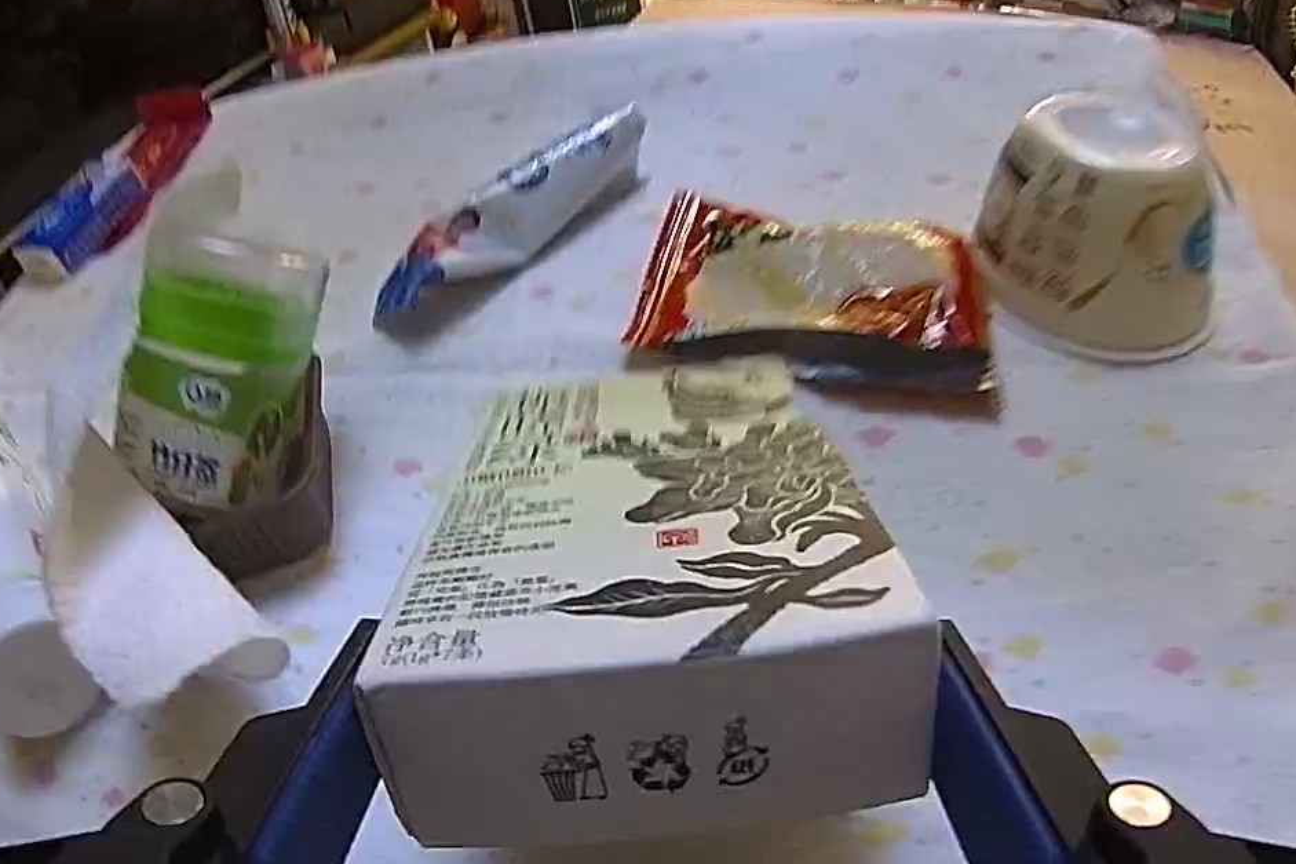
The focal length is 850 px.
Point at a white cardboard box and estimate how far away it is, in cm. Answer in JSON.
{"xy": [646, 607], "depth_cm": 10.2}
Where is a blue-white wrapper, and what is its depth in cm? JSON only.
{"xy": [511, 215], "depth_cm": 29.2}
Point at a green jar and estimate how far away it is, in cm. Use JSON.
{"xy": [221, 375], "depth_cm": 19.0}
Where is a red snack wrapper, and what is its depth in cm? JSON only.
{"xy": [813, 296], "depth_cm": 23.7}
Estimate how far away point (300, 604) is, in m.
0.20
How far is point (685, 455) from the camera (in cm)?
15.0
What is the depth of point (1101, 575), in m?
0.17
